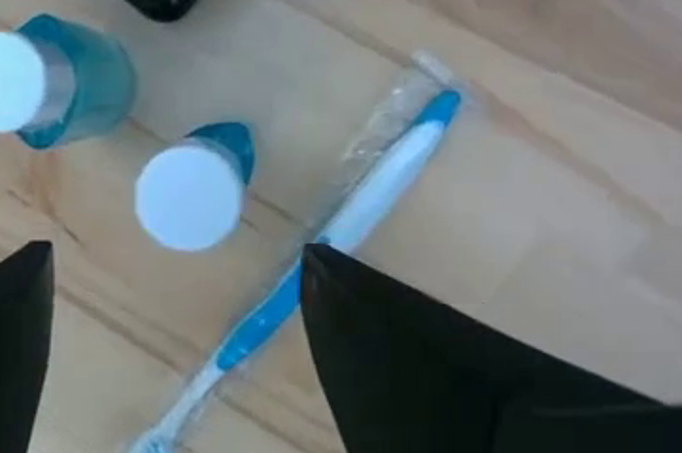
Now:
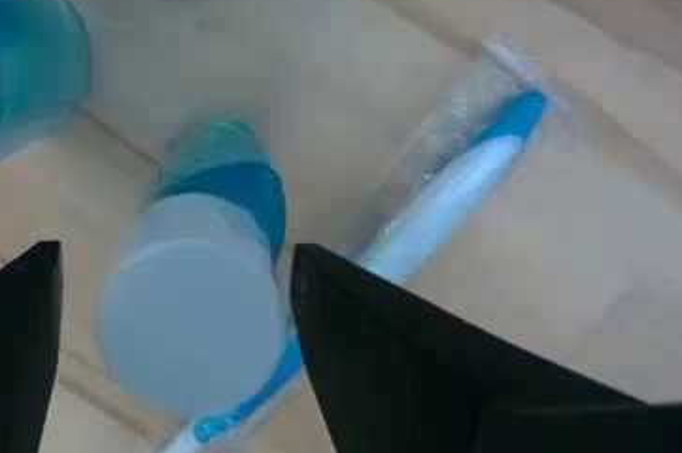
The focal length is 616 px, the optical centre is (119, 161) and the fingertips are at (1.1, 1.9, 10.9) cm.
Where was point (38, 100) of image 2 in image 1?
[98, 101]
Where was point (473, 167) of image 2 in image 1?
[411, 145]
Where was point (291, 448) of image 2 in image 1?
[294, 376]
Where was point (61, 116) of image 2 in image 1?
[113, 118]
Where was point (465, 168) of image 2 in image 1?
[406, 146]
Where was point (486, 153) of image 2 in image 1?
[420, 135]
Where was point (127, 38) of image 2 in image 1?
[156, 63]
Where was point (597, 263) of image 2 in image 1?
[512, 217]
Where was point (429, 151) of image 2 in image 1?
[378, 135]
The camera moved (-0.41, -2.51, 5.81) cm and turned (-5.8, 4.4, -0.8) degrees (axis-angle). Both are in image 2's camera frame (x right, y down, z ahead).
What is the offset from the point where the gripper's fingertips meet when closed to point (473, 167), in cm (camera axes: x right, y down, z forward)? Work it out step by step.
Same point in image 1: (411, 145)
Lens distortion: small
With the camera's turn undone = (411, 145) rotated by (5.8, -4.4, 0.8) degrees = (357, 87)
Shift in x = 357 - 473 = -116 px
Pixels from centre = 357 - 119 = 238 px
Depth = (focal length * move right - pixels from centre * move ahead) / shift = (616 * (-0.41) - 238 * 5.81) / (-116) = (-252.56 - 1382.78) / (-116) = -1635.34 / (-116) = 14.1 cm
Right of the camera = (x - centre x) * depth / focal length = (473 - 119) * 14.1 / 616 = 8.1 cm
Down from the camera = (y - centre y) * depth / focal length = (167 - 161) * 14.1 / 616 = 0.1 cm
From the fingertips = (right, down, depth) - fingertips = (8.1, 0.1, 14.1) - (1.1, 1.9, 10.9) = (7.0, -1.8, 3.2) cm
If I closed now, would that point be between the fingertips? no
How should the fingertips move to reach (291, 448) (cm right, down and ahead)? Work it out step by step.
Same point in image 1: (294, 376)
Lens distortion: small
With the camera's turn undone = (294, 376) rotated by (5.8, -4.4, 0.8) degrees = (237, 307)
Shift in y = 307 - 448 = -141 px
Pixels from centre = 307 - 161 = 146 px
Depth = (focal length * move down - pixels from centre * move ahead) / shift = (616 * (-2.51) - 146 * 5.81) / (-141) = (-1546.16 - 848.26) / (-141) = -2394.42 / (-141) = 17.0 cm
Right of the camera = (x - centre x) * depth / focal length = (291 - 119) * 17.0 / 616 = 4.7 cm
Down from the camera = (y - centre y) * depth / focal length = (448 - 161) * 17.0 / 616 = 7.9 cm
From the fingertips = (right, down, depth) - fingertips = (4.7, 7.9, 17.0) - (1.1, 1.9, 10.9) = (3.6, 6.0, 6.1) cm
If I closed now, would that point be between the fingertips? no
